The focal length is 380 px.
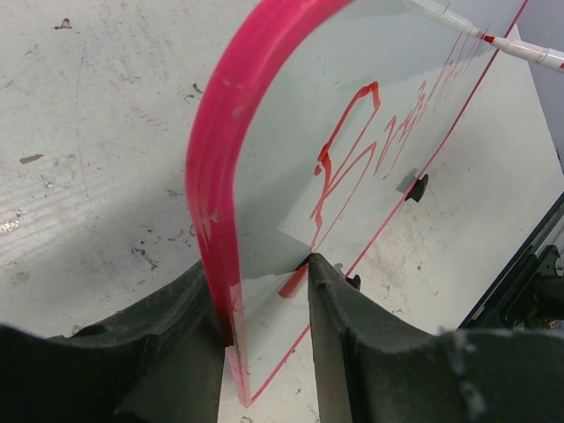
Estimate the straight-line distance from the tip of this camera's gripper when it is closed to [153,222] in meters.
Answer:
0.144

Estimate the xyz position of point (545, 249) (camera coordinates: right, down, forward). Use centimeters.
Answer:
(40.8, 5.9, 58.5)

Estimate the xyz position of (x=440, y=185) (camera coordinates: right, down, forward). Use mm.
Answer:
(189, -31, 457)

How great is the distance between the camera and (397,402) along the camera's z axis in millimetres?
41

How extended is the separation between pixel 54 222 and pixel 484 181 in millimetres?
503

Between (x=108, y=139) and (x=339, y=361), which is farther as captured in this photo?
(x=108, y=139)

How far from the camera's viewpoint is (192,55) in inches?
11.65

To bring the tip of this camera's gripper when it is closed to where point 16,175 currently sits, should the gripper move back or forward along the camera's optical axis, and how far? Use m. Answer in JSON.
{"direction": "forward", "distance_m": 0.075}

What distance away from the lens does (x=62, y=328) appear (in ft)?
0.748

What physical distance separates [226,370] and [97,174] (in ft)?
0.551

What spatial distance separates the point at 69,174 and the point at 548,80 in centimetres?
77.9

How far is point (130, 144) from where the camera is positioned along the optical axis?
0.263 m

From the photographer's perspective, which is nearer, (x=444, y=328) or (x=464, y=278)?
(x=444, y=328)

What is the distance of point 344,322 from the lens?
0.258 feet

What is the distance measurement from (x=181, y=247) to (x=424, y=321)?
0.285 m

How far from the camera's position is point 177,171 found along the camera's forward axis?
0.280 metres

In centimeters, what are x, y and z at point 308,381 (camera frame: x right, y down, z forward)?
(2.3, 14.6, 32.5)

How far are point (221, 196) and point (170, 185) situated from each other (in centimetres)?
20.9

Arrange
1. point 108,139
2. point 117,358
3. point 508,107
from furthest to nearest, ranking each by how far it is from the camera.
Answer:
1. point 508,107
2. point 108,139
3. point 117,358

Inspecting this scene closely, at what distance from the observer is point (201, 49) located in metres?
0.300

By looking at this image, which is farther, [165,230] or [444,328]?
[444,328]

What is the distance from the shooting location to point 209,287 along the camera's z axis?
0.105 m

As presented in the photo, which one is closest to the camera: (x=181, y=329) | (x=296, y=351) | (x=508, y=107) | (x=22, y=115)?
(x=181, y=329)

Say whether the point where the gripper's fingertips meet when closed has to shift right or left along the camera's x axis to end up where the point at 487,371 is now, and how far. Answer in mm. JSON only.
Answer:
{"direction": "right", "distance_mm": 23}

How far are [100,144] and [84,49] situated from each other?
64mm

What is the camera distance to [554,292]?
1.670 ft

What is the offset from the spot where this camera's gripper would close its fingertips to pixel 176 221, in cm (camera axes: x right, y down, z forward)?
(-7.0, -1.1, 12.6)
